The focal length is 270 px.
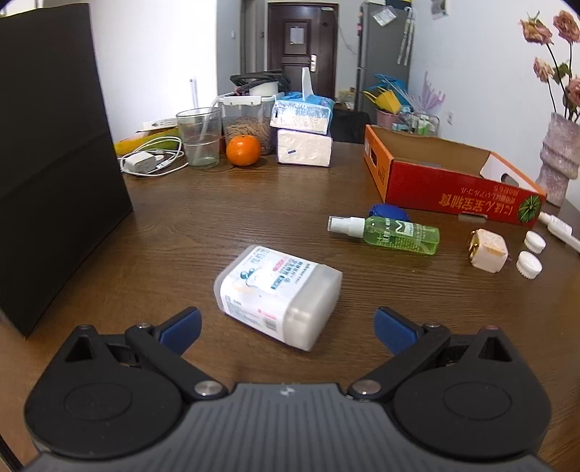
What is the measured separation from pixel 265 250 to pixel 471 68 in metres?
1.870

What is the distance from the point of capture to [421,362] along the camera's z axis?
69 millimetres

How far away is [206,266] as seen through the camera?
270 millimetres

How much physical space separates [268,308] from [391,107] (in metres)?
2.587

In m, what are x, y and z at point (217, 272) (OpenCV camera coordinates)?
(-0.072, 0.030, 0.264)

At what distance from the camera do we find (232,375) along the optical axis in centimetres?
17.7

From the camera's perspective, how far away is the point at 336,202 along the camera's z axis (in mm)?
383

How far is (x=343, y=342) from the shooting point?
0.202m

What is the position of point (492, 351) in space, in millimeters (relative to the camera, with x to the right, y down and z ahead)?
(75, 40, 73)

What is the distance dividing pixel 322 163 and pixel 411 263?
0.275 m

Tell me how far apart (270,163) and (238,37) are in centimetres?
318.5

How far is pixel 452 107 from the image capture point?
1.515 metres

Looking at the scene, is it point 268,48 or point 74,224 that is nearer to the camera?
point 74,224

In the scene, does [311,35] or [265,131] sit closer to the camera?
[265,131]

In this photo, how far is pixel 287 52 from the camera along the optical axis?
3.750 meters

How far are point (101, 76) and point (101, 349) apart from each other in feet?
11.890

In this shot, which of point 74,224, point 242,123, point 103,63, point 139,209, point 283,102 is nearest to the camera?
point 74,224

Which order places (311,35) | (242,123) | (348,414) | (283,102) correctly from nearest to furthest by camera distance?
(348,414) < (283,102) < (242,123) < (311,35)

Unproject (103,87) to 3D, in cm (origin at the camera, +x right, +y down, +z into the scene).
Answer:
(-221.0, -184.1, 227.0)

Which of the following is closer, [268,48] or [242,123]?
[242,123]

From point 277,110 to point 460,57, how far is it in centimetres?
180.9

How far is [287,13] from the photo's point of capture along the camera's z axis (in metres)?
3.303

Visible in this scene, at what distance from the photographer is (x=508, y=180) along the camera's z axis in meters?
0.425
